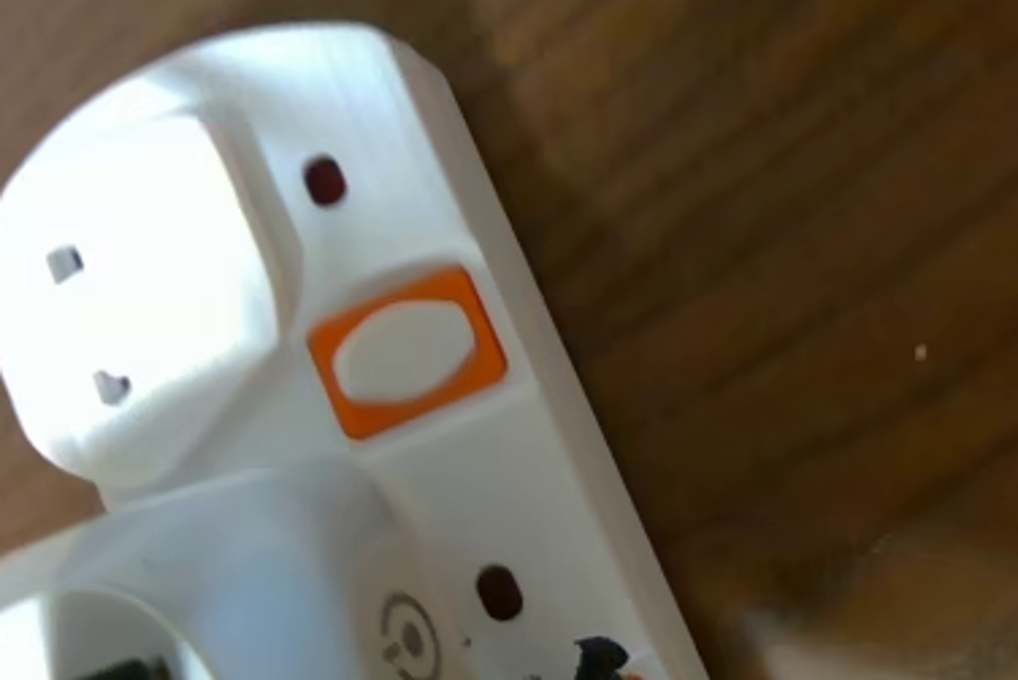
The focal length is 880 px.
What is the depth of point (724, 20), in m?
0.113
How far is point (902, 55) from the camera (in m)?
0.106
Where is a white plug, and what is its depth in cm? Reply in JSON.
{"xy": [125, 296], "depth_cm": 11.4}
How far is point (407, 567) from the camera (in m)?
0.090
